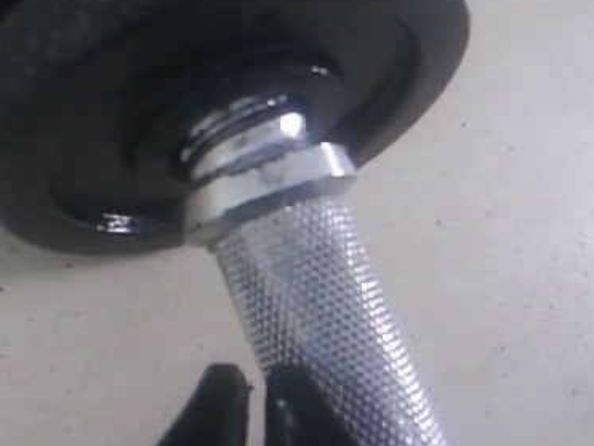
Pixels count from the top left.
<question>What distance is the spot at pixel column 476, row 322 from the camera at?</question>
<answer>About 21.7 cm.</answer>
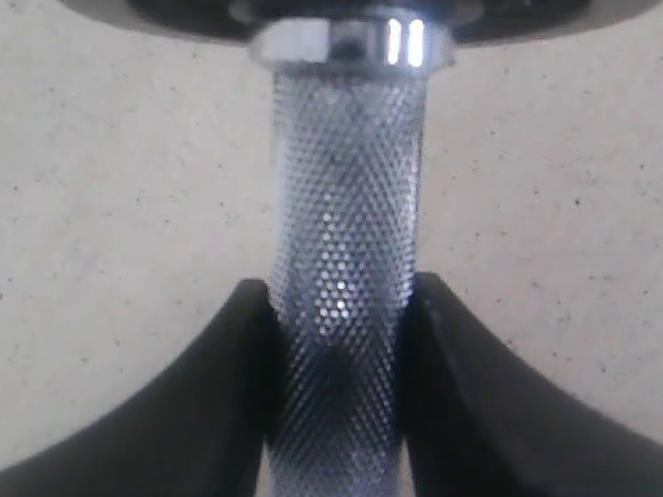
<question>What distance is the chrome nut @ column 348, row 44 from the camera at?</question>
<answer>About 8.5 cm.</answer>
